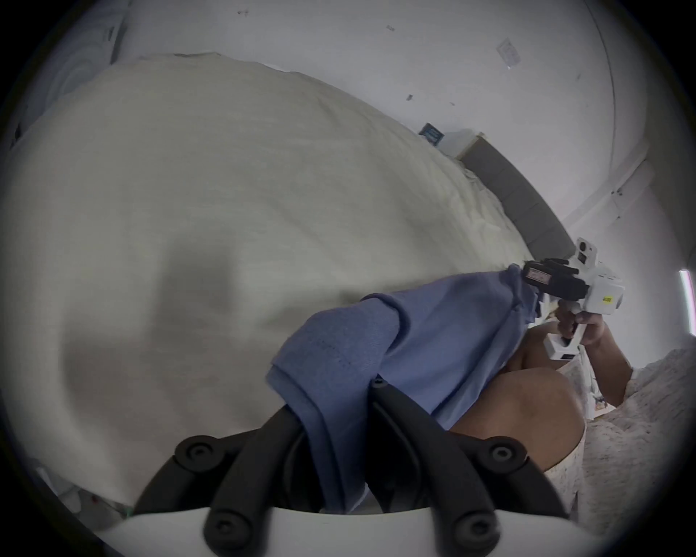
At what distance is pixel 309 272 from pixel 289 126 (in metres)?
0.238

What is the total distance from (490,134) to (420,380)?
1.826 m

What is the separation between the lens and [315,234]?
164 mm

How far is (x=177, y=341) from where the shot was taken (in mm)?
81

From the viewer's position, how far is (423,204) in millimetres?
326

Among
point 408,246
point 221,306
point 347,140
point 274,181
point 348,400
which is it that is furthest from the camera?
point 347,140

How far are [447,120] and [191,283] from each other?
1539 millimetres

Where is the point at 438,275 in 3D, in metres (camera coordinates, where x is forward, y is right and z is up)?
(0.237, 0.110, 0.005)

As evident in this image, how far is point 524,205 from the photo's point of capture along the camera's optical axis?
818 mm

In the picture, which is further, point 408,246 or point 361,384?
point 408,246

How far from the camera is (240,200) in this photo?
14.0 centimetres

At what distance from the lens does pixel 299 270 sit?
14.1 cm

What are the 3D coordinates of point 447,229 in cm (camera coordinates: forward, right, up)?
(33.3, 17.6, 8.9)

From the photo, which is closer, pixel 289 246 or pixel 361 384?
pixel 361 384

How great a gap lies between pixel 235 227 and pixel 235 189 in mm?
42

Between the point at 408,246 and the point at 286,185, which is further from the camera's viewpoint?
the point at 408,246

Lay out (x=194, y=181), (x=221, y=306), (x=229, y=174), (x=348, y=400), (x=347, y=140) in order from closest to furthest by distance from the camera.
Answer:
(x=348, y=400), (x=221, y=306), (x=194, y=181), (x=229, y=174), (x=347, y=140)

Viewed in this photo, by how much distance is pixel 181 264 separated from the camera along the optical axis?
98 mm

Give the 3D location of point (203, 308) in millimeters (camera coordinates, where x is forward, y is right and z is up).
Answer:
(96, -80, -17)

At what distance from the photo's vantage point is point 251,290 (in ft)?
0.382

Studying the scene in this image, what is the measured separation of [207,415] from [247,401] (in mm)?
24

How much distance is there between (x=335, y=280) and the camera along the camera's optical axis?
153 mm

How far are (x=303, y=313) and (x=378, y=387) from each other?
6.7 cm
